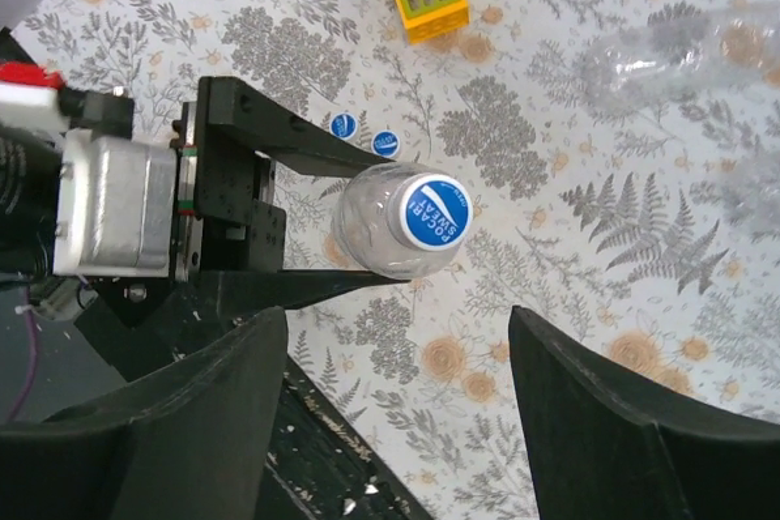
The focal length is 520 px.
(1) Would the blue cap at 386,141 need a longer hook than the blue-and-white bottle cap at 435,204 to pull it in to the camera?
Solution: yes
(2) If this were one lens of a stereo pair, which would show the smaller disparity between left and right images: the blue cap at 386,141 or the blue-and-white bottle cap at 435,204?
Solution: the blue cap
